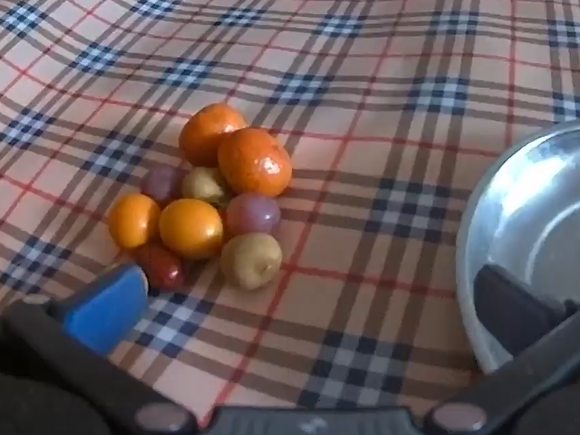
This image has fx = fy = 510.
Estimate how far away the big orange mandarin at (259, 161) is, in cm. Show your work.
Physical size ≈ 4.1 cm
Edges: (217, 157), (291, 165)
Apparent size = sqrt((291 - 217)^2 + (165 - 157)^2) = 74 px
Distance from the camera = focal length * physical size / apparent size = 510 * 4.1 / 74 = 28.3 cm
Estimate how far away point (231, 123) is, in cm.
30.1
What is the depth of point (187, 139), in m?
0.300
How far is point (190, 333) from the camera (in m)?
0.229
